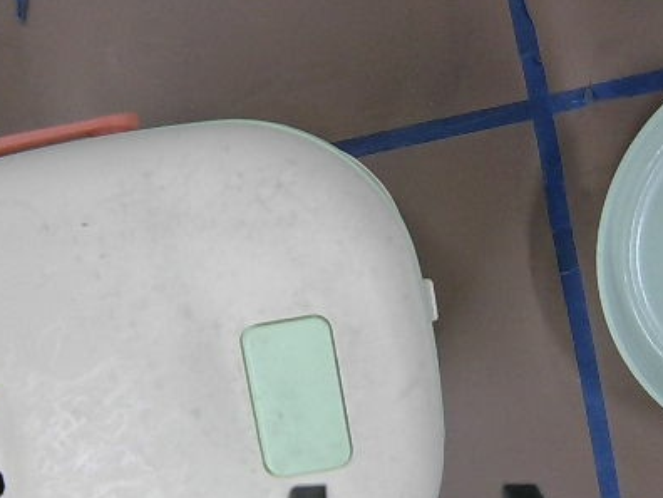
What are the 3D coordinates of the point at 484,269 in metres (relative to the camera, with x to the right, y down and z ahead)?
(0.078, 0.010, 0.391)

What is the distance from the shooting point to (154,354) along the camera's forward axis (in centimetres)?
22.0

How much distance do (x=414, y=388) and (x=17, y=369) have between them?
0.373 ft

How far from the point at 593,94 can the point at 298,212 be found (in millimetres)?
220

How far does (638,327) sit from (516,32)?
155 mm

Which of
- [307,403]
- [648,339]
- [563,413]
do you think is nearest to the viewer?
[307,403]

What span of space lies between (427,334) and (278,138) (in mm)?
73

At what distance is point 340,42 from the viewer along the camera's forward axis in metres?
0.385

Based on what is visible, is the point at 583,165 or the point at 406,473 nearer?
the point at 406,473

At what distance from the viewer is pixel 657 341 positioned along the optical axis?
0.371 meters

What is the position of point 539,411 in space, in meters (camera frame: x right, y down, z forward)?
(0.108, 0.084, 0.396)

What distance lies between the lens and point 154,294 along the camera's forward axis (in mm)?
219

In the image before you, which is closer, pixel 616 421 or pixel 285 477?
pixel 285 477

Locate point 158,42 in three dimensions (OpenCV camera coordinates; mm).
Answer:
(-88, -104, 395)

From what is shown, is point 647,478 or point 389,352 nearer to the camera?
point 389,352

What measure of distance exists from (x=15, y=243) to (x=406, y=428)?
0.123 meters

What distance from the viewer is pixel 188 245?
0.713 feet

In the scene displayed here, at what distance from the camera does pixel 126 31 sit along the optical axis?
396 mm

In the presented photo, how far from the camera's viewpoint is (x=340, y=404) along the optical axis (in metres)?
0.219

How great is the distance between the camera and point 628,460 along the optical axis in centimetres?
39.4

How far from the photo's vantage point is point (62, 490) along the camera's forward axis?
227 millimetres

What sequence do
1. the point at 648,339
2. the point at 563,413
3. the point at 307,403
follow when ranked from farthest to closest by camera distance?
the point at 563,413 > the point at 648,339 > the point at 307,403

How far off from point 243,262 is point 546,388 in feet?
0.766
